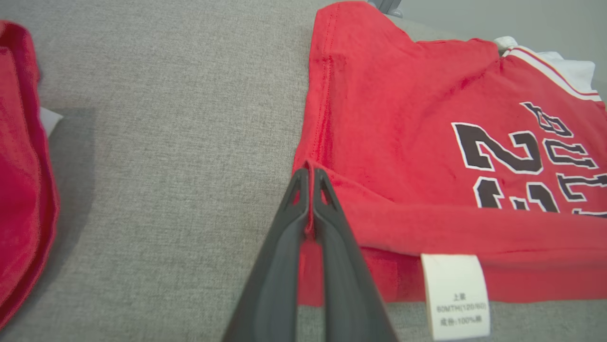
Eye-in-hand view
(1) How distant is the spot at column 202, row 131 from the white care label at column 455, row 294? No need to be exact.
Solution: 158 mm.
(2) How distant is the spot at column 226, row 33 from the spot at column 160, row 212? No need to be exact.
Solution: 153 mm.
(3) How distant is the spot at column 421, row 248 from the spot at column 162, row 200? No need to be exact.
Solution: 135 mm.
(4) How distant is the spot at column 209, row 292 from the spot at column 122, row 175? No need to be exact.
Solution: 80 mm.
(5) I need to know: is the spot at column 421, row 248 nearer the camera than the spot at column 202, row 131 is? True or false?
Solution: True.
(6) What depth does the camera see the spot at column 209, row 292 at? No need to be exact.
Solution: 113 mm.
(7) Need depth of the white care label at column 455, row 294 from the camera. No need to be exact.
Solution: 95 mm.
